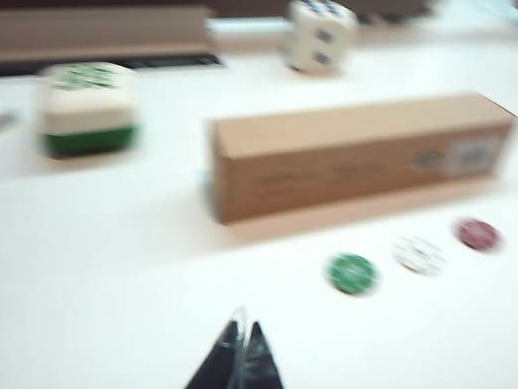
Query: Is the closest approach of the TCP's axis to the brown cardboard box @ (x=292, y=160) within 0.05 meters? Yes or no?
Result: No.
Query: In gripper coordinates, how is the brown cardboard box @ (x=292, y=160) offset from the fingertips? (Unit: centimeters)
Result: Right 1.2 centimeters / down 9.8 centimeters / forward 25.4 centimeters.
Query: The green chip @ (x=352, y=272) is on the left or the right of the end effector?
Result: Right.
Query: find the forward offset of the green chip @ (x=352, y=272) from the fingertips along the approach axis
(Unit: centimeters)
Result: Approximately 19.5 centimeters.
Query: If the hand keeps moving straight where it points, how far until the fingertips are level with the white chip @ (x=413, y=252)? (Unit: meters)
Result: Approximately 0.222 meters.
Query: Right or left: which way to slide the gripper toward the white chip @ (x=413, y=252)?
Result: Right.
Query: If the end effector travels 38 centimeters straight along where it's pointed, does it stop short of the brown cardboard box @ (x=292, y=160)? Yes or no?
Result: No.
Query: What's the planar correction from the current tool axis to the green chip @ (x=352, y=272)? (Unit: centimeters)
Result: Right 5.7 centimeters / down 16.4 centimeters.
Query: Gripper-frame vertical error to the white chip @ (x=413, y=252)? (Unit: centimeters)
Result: Down 16.6 centimeters.
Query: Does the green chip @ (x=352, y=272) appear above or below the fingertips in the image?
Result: Above.
